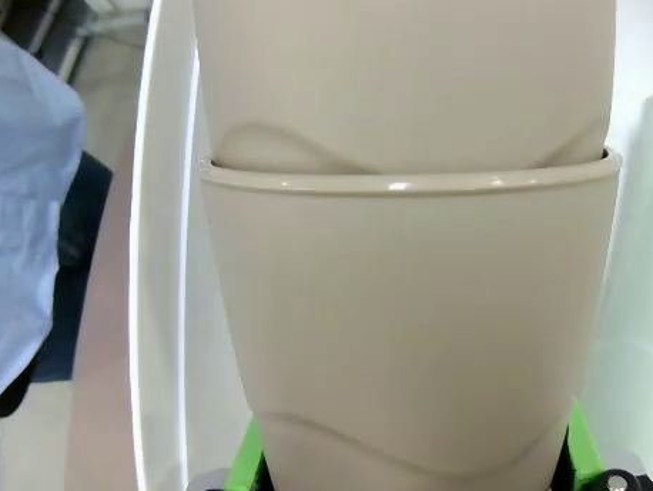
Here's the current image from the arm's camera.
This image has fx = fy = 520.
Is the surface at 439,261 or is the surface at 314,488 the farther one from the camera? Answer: The surface at 314,488, I'd say.
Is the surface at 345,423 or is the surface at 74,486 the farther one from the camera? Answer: The surface at 74,486, I'd say.
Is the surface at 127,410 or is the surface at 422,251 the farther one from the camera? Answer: The surface at 127,410, I'd say.
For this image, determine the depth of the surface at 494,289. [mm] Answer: 64 millimetres, roughly.
